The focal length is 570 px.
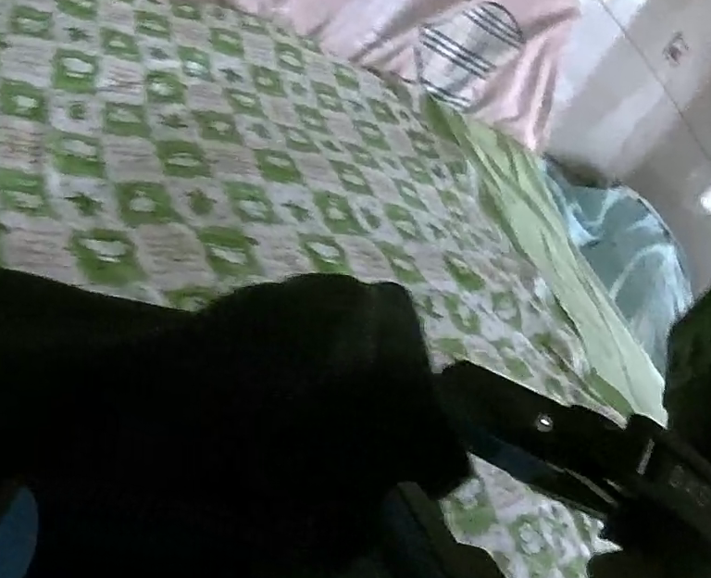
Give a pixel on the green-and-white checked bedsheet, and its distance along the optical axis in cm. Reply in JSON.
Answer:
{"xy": [54, 133], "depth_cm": 33.6}

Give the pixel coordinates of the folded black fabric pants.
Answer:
[109, 448]

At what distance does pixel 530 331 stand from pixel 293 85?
1.140 ft

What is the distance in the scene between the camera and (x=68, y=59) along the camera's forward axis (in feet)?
1.256

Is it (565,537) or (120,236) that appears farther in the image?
(565,537)

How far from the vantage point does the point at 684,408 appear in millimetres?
222

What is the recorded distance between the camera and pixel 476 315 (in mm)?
487

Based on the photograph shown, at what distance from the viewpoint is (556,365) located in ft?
1.755

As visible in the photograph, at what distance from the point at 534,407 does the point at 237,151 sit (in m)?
0.341

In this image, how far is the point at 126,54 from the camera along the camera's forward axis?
1.427ft

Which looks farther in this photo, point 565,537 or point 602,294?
point 602,294

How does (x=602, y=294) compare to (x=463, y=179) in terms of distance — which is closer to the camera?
(x=463, y=179)

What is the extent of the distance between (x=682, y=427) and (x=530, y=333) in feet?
1.047

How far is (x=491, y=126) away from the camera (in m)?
0.895

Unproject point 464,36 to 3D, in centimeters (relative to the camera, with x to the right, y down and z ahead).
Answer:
(17.9, -37.0, 78.4)

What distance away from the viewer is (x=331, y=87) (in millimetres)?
630

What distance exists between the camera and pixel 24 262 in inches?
9.99

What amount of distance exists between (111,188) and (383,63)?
51.5 cm

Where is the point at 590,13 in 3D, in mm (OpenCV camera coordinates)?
(582, -631, 1143)
